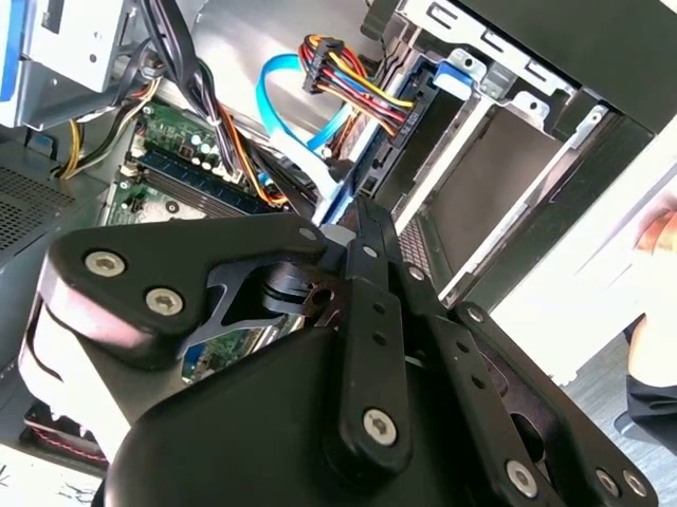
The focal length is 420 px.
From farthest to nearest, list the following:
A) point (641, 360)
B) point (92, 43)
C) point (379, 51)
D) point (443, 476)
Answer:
point (641, 360) > point (379, 51) > point (92, 43) > point (443, 476)

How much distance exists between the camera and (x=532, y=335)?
0.46m

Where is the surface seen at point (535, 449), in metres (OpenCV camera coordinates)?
(0.045, 0.045, 0.095)

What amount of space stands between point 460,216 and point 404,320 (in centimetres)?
20.9

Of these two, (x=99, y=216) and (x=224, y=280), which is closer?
(x=224, y=280)

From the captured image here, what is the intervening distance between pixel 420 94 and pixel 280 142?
0.07 m

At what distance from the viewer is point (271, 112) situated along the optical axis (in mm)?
164

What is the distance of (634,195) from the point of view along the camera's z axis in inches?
14.64

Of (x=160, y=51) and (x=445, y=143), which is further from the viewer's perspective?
(x=160, y=51)

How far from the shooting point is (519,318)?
1.458ft

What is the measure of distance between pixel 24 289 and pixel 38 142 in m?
0.14

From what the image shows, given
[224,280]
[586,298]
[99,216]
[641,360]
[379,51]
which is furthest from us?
[641,360]

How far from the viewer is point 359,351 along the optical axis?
0.255 ft

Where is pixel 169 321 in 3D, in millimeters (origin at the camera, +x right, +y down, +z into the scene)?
(-28, 12, 69)

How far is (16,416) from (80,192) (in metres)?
0.18

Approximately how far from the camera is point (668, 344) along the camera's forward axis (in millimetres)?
441

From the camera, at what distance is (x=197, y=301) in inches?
2.97

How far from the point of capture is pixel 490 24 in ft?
0.52

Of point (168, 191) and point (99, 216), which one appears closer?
point (168, 191)

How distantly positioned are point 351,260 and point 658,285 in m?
0.40

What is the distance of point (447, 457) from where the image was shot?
0.07 m

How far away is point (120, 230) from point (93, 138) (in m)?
0.32

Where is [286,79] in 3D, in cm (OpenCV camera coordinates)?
(-4.1, -13.6, 33.1)
